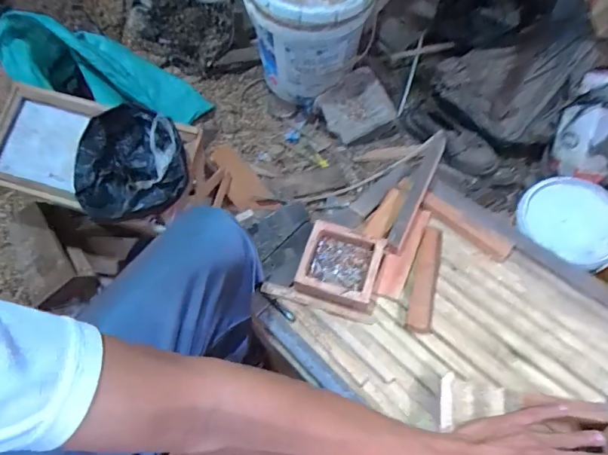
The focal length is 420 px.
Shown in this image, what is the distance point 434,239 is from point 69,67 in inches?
41.72

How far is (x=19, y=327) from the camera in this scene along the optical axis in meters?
0.219

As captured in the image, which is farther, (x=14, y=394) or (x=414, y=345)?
(x=414, y=345)

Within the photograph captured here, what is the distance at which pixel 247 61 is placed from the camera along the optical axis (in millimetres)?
1244

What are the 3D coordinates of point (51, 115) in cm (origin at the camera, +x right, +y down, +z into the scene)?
(-48.5, -21.5, 81.1)

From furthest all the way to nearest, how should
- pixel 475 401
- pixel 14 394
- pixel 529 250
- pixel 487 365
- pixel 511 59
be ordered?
1. pixel 511 59
2. pixel 529 250
3. pixel 487 365
4. pixel 475 401
5. pixel 14 394

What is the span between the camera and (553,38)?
1039mm

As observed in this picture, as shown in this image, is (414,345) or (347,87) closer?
(414,345)

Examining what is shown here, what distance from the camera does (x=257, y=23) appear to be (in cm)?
100.6

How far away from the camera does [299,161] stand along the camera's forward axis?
3.660 feet

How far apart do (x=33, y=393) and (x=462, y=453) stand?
340 mm

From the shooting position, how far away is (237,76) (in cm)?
124.9

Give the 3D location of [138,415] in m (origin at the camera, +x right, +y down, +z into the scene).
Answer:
(-0.097, 0.110, 0.246)

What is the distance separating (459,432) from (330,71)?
0.894 metres

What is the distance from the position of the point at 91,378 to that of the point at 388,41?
1275 mm

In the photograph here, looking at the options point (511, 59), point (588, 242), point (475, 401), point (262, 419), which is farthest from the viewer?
point (511, 59)

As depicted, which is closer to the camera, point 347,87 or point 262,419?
point 262,419

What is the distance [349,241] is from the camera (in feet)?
1.848

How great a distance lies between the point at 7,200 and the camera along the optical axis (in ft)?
3.413

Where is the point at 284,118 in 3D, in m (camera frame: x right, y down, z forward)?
(-0.054, -0.307, 1.189)

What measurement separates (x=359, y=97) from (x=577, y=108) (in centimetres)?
49.6

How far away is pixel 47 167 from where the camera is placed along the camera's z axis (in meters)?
0.800

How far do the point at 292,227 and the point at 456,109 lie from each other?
0.587 m
